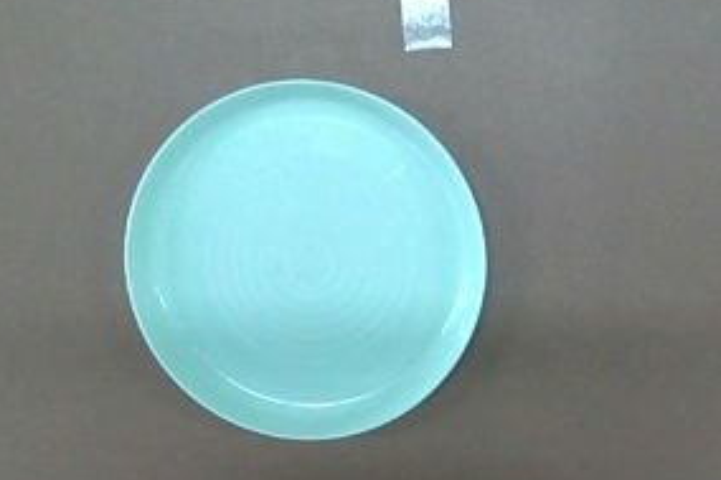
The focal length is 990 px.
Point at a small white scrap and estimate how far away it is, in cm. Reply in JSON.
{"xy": [425, 6], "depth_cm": 49.0}
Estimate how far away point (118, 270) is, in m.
0.519
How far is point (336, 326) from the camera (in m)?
0.521
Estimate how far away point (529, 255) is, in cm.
51.8
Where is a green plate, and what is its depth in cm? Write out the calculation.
Position in the image: (305, 260)
Opposite edges: (125, 259), (486, 259)
Span in the image = 486 - 125 = 361 px
True span: about 18.4 cm
Distance from the camera = focal length * true span / span in the image = 990 * 18.4 / 361 = 50.5 cm
